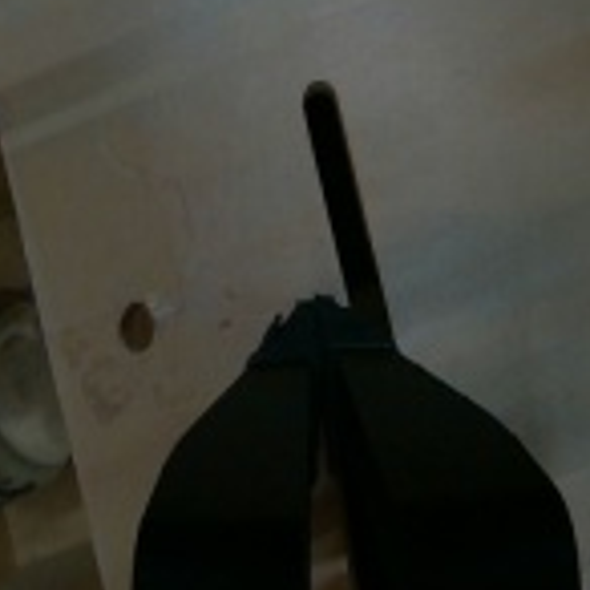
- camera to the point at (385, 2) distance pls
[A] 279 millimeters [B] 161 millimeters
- B
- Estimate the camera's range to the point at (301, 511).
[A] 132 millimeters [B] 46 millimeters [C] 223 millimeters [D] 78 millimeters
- D
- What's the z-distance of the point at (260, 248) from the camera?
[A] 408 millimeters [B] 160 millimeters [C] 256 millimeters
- B
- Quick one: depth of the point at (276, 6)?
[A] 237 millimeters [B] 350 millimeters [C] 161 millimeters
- C
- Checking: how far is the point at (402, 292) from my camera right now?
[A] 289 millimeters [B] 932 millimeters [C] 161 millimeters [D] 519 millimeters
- C
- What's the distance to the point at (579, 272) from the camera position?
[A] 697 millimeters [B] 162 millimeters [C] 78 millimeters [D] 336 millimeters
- B
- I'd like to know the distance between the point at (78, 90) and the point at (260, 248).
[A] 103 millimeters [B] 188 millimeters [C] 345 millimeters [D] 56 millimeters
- D
